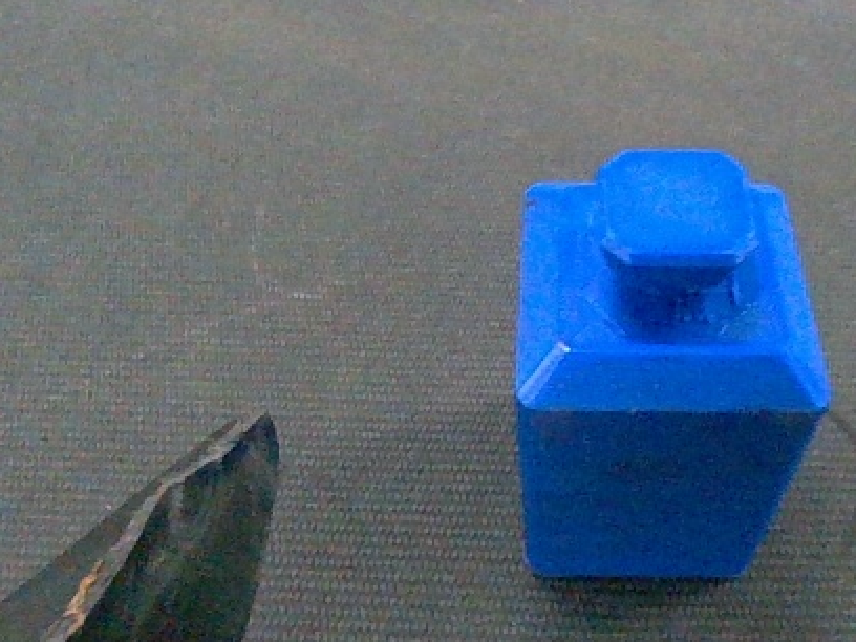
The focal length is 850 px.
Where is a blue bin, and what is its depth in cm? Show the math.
Location: (670, 372)
Edges: (517, 362), (823, 362)
Span in pixels = 823 − 517 = 306 px
True span ≈ 4.2 cm
Depth = focal length × true span ÷ span in pixels = 850 × 4.2 ÷ 306 = 11.7 cm
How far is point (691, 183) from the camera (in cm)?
11.4
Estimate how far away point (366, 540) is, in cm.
17.4
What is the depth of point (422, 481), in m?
0.183
